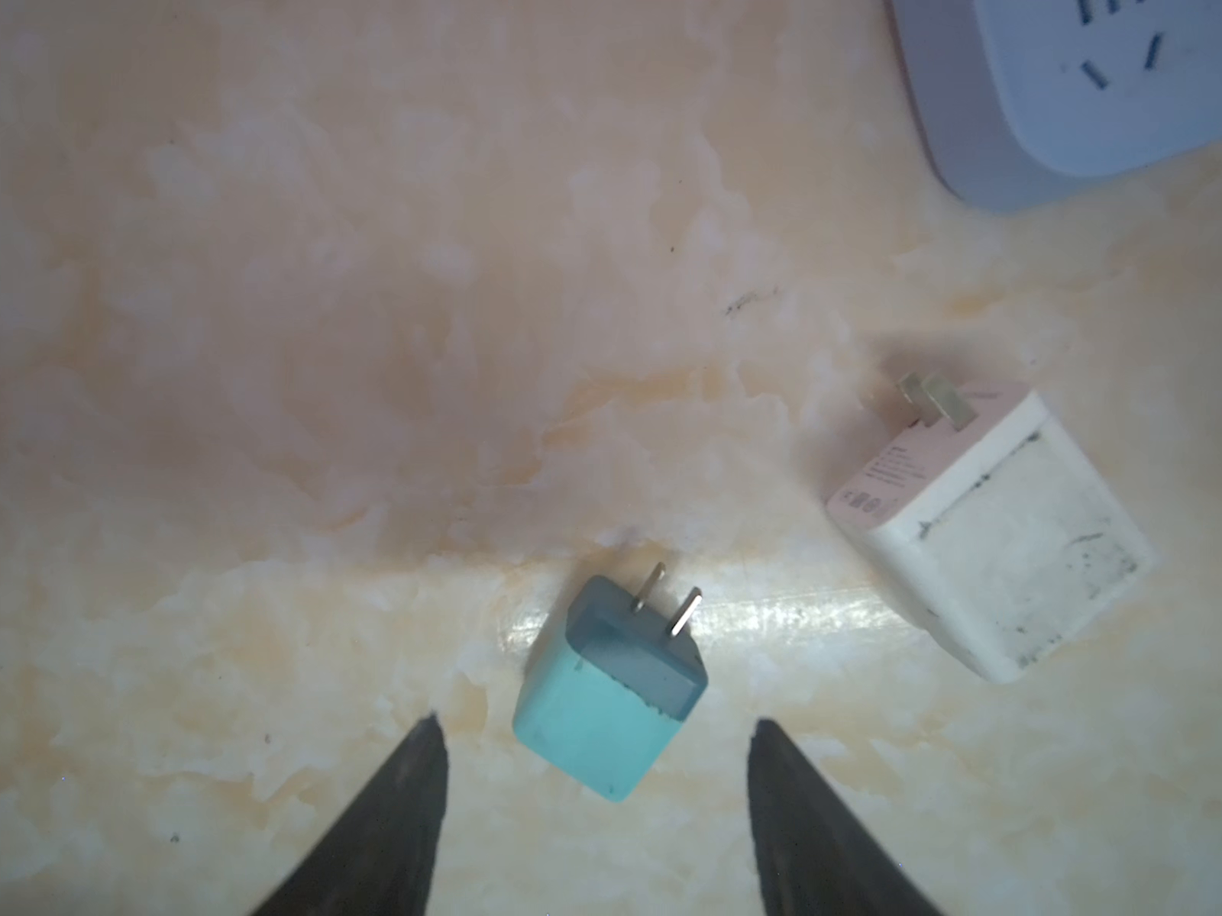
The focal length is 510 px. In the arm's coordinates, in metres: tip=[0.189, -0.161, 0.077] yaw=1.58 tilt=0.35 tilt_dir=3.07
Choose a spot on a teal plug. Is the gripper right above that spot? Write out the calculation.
Teal plug: pixel (619, 678)
Where the gripper would land: (591, 637)
Gap right in the image ≈ 0.007 m
Gap up in the image ≈ -0.011 m
Image right, in the arm's axes = (cos(yaw), sin(yaw)) = (cos(1.58), sin(1.58)) = (-0.009, 1.000)
Image up, in the arm's axes = (-sin(yaw), cos(yaw)) = (-1.000, -0.009)
Move = gap right * image right + gap up * image up = 0.007 * (-0.009, 1.000) + (-0.011) * (-1.000, -0.009) = (0.011, 0.007) m
Goal = tip + move = (0.189, -0.161) + (0.011, 0.007) = (0.200, -0.154) m
Distance to move = sqrt(0.011^2 + 0.007^2) = 0.013 m
Lined up (within 0.02 m)? 0.013 < 0.02, so yes
